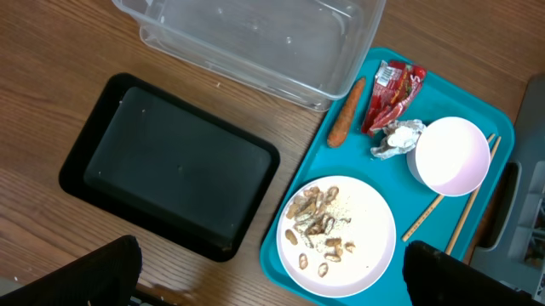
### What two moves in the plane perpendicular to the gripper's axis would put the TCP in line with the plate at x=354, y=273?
13.0 cm to the right, 29.1 cm down

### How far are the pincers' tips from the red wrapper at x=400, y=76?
approx 42.8 cm

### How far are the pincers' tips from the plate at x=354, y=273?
approx 39.8 cm

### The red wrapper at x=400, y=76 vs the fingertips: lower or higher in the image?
higher

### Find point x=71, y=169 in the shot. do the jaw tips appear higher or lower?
lower

